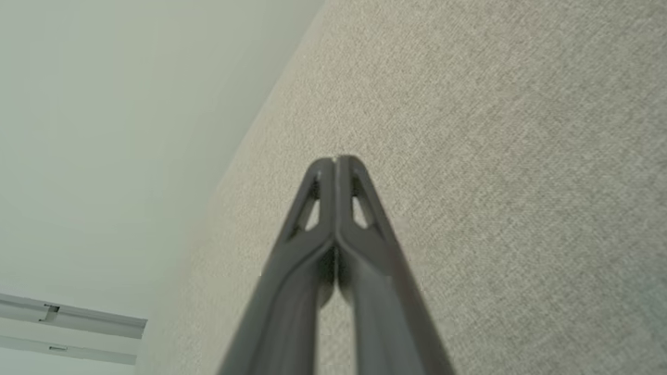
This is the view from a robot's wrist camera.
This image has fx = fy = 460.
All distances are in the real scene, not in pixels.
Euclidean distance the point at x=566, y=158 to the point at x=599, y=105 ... 0.021 m
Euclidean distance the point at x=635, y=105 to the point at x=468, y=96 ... 0.071 m
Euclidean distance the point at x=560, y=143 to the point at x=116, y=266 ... 1.088 m
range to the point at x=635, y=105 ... 0.145 m
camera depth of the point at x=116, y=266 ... 1.061 m
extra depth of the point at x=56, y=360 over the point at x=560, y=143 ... 0.853 m
